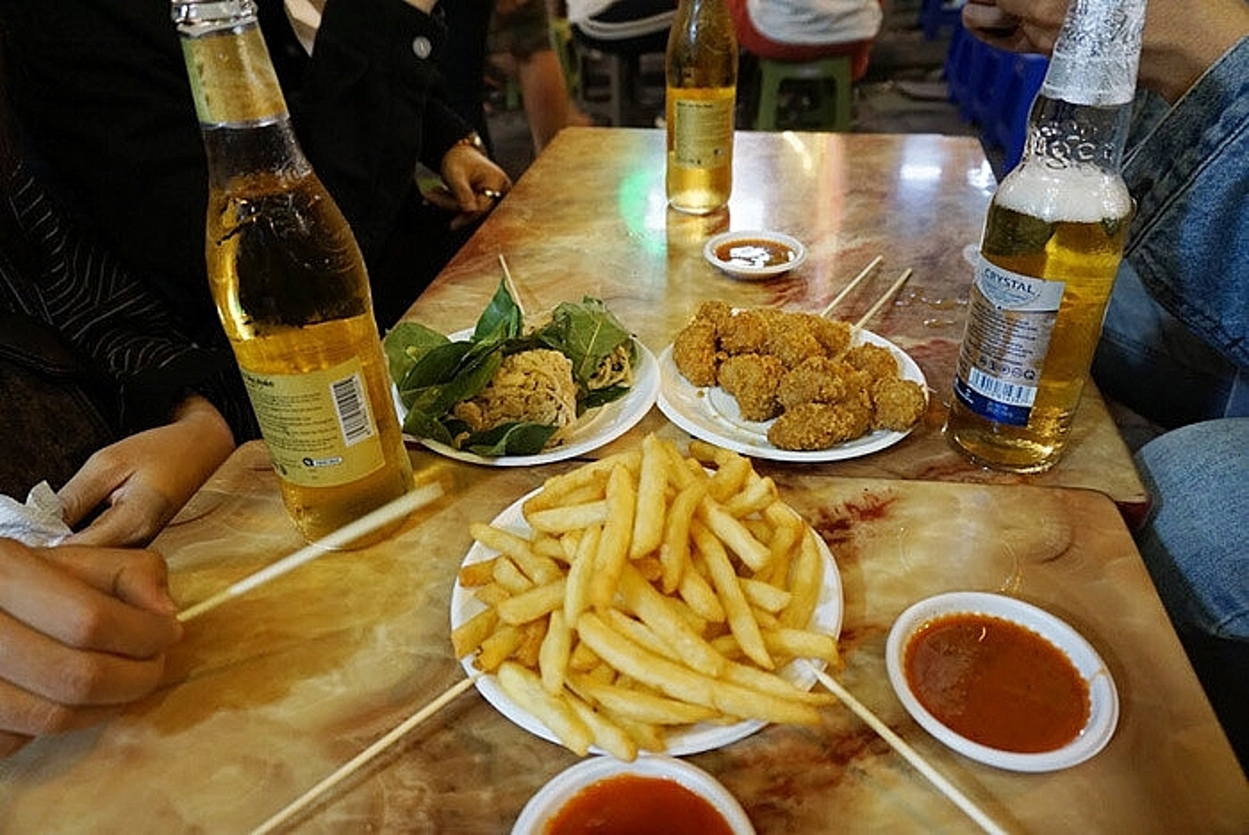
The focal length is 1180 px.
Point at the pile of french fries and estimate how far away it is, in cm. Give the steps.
Location: (648, 600)
Opposite edges: (452, 632), (819, 582)
Span in the image = sqrt((819 - 452)^2 + (632 - 582)^2) = 370 px
Real span: about 15.3 cm
Depth = focal length * real span / span in the image = 1180 * 15.3 / 370 = 48.8 cm
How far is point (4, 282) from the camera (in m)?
0.73
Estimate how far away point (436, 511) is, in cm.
59.9
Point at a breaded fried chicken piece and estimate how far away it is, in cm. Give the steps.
Location: (819, 425)
Opposite edges: (768, 434), (871, 416)
Span in the image = sqrt((871 - 768)^2 + (434 - 416)^2) = 105 px
Real span: about 5.5 cm
Depth = focal length * real span / span in the image = 1180 * 5.5 / 105 = 61.8 cm
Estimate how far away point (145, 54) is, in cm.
82.5
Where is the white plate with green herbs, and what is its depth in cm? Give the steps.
Location: (477, 364)
Opposite edges: (395, 386), (659, 375)
Span in the image = sqrt((659 - 395)^2 + (386 - 375)^2) = 264 px
Real span: about 14.7 cm
Depth = focal length * real span / span in the image = 1180 * 14.7 / 264 = 65.7 cm
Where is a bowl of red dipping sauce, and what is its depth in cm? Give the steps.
Location: (1001, 682)
Opposite edges: (889, 632), (1114, 730)
Span in the image = sqrt((1114 - 889)^2 + (730 - 632)^2) = 245 px
Real span: about 10.1 cm
Depth = focal length * real span / span in the image = 1180 * 10.1 / 245 = 48.6 cm
